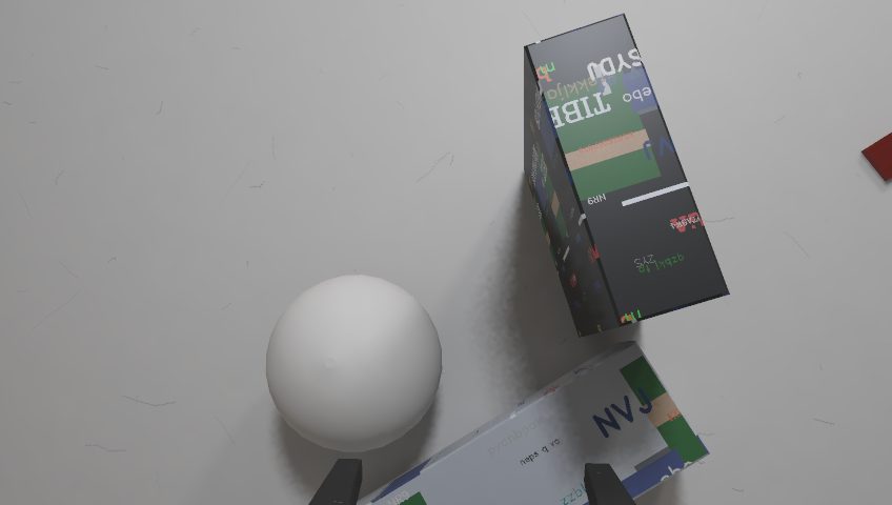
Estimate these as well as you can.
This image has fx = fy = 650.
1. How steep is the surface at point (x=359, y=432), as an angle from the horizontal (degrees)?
50
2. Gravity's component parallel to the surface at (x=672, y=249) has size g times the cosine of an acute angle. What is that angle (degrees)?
90
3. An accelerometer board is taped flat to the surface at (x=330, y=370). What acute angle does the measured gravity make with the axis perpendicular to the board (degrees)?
8
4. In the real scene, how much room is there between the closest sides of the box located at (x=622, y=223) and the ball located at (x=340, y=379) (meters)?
0.05
